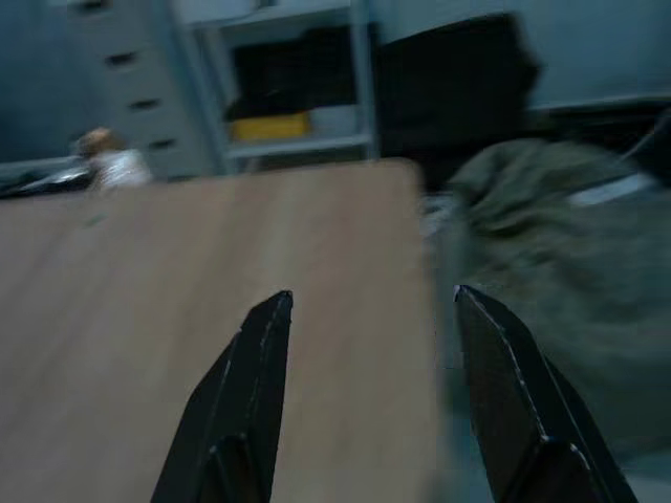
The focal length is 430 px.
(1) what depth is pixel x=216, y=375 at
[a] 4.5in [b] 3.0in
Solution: b
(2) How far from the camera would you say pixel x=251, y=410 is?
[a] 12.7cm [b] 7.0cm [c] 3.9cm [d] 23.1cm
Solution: b
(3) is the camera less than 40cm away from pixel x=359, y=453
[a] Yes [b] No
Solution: a
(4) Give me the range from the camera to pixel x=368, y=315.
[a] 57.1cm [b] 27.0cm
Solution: b
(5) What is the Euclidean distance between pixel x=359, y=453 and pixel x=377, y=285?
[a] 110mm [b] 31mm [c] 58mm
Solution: a
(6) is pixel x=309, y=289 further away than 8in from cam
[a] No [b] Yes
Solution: b
